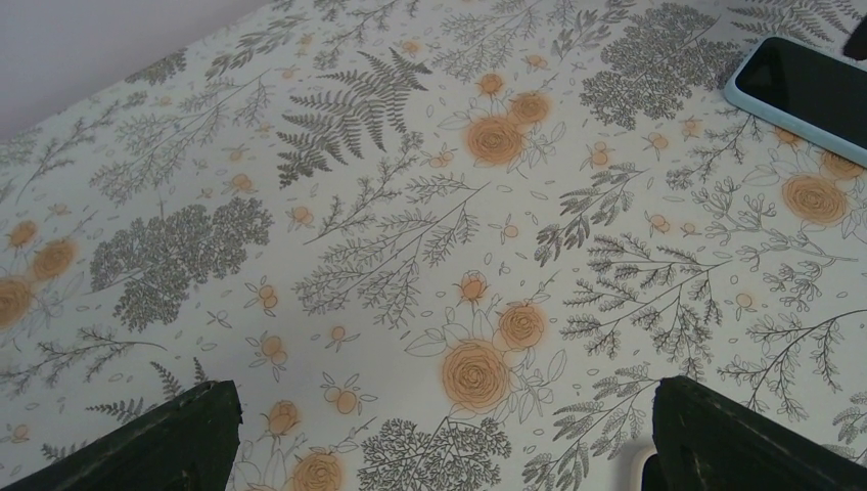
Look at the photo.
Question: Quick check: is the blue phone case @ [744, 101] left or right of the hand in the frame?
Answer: Right

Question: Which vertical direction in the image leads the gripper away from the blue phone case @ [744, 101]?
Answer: Down

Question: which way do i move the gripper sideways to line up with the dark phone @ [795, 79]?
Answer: Right

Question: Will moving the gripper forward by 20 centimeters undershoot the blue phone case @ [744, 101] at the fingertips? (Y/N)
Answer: Y

